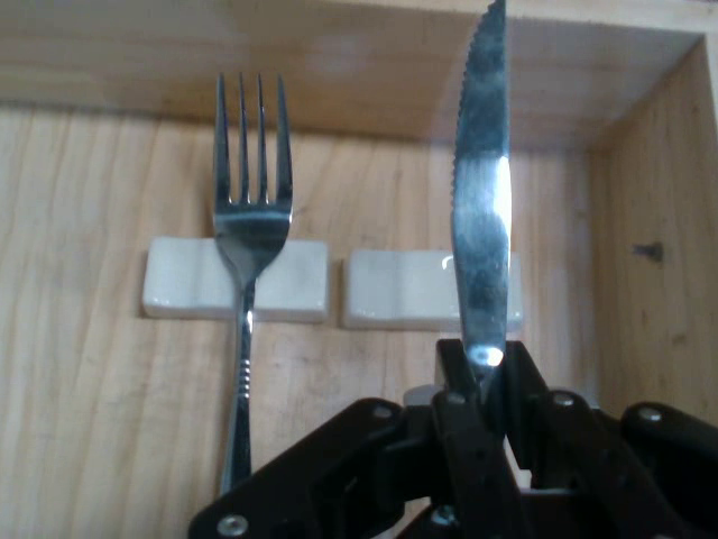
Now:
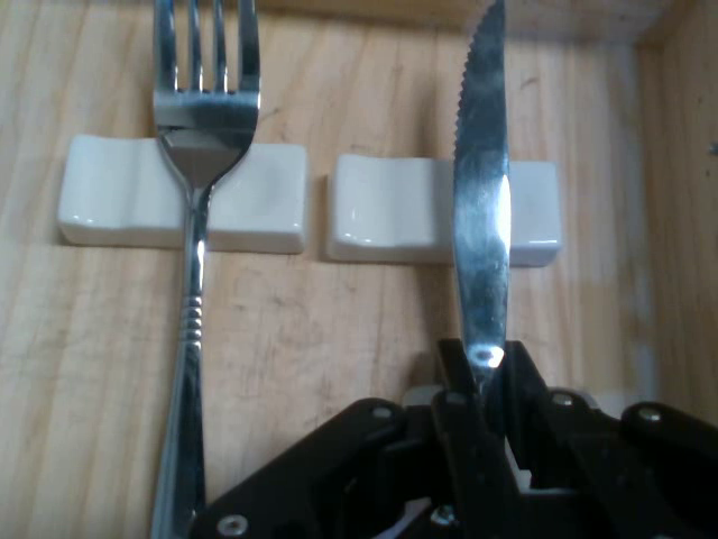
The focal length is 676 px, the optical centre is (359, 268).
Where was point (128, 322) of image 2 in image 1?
[192, 378]
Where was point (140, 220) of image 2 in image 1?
[203, 300]
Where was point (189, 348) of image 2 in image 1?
[240, 399]
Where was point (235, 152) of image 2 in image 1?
[274, 246]
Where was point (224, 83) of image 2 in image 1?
[266, 192]
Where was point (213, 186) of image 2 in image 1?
[258, 274]
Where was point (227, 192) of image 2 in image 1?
[268, 278]
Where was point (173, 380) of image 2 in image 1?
[227, 422]
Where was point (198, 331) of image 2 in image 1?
[246, 386]
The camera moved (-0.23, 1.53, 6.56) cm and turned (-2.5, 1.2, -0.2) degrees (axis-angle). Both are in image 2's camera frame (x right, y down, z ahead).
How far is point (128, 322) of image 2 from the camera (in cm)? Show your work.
Match in image 1: (192, 378)
Lens distortion: small
Without the rotation = (192, 378) rotated by (2.5, -1.2, 0.2) degrees = (178, 348)
Shift in x = 178 − 128 = 50 px
Pixels from centre = 178 − 359 = -181 px
Depth = (focal length × move right − pixels from centre × move ahead) ÷ shift = (676 × (-0.23) − (-181) × 6.56) ÷ 50 = (-155.48 − (-1187.36)) ÷ 50 = 1031.88 ÷ 50 = 20.6 cm
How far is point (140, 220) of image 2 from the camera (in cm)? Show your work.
Match in image 1: (203, 300)
Lens distortion: small
Without the rotation = (203, 300) rotated by (2.5, -1.2, 0.2) degrees = (188, 270)
Shift in y = 270 − 220 = 50 px
Pixels from centre = 270 − 268 = 2 px
Depth = (focal length × move down − pixels from centre × move ahead) ÷ shift = (676 × 1.53 − 2 × 6.56) ÷ 50 = (1034.28 − 13.12) ÷ 50 = 1021.16 ÷ 50 = 20.4 cm
